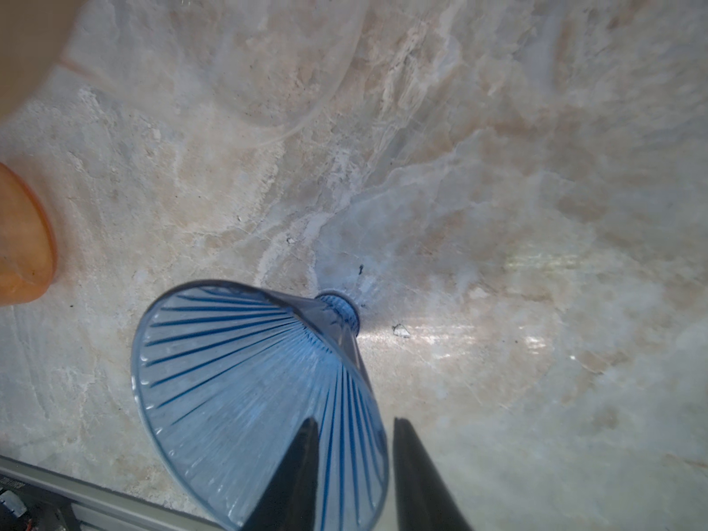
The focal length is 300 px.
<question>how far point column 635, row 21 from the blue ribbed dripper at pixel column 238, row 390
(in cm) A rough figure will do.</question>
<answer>20 centimetres</answer>
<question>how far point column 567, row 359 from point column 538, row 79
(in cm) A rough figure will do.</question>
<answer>11 centimetres</answer>
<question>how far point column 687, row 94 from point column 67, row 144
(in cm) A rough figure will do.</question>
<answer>31 centimetres</answer>
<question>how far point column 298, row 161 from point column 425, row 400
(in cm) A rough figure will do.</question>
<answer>14 centimetres</answer>
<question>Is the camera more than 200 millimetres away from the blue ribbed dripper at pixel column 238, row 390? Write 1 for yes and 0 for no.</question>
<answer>0</answer>
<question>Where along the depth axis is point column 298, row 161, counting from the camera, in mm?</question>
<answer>149 millimetres</answer>
